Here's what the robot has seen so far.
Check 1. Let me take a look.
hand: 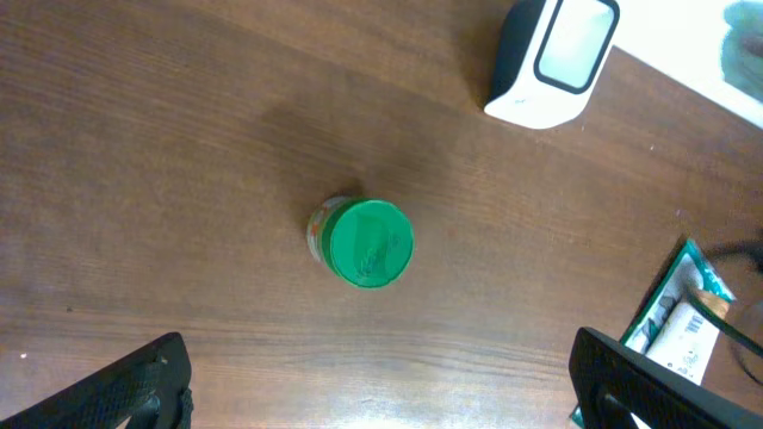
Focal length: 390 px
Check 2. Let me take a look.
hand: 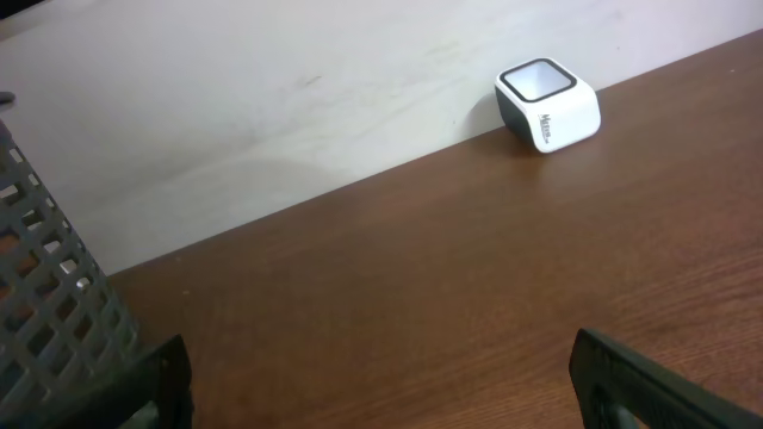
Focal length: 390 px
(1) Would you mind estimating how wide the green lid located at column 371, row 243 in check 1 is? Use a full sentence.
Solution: To grasp the green lid located at column 371, row 243 in check 1, the gripper must open about 0.068 metres.
